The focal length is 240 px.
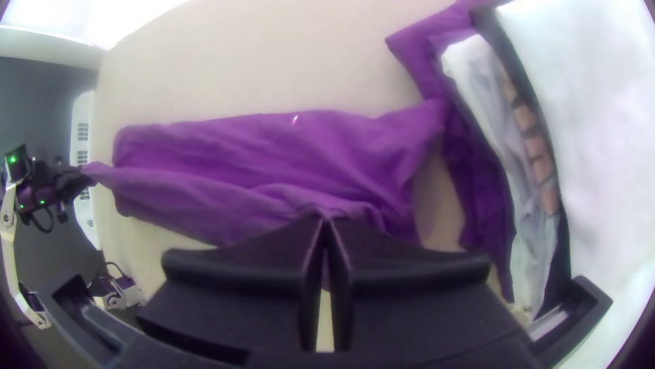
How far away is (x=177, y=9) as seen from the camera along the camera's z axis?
316 millimetres

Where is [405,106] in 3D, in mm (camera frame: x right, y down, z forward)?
(77, -50, 222)

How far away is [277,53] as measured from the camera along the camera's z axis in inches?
10.15

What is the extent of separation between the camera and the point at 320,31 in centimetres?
24.3

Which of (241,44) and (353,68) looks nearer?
(353,68)

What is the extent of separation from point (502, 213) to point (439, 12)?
0.665 feet

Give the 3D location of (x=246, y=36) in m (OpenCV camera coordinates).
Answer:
(-0.109, -0.160, 0.270)

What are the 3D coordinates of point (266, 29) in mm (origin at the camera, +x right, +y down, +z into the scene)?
(-79, -164, 262)

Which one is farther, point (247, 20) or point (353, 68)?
point (247, 20)

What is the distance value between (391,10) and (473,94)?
0.145 m

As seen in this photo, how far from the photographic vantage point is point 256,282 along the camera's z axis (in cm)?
3.9

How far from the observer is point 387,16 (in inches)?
8.74

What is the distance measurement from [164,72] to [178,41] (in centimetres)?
6.0

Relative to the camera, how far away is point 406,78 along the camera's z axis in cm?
22.0

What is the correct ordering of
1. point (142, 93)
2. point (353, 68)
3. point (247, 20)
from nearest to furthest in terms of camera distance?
point (353, 68), point (247, 20), point (142, 93)

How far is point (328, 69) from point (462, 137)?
0.153 meters

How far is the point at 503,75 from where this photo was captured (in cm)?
11.6

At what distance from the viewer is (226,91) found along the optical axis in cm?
27.9

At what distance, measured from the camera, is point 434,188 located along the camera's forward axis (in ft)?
0.706

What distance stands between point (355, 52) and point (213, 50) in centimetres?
20.7

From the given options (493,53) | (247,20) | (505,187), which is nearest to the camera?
(493,53)

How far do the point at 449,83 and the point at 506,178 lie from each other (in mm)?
89

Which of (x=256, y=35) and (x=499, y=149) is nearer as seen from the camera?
(x=499, y=149)
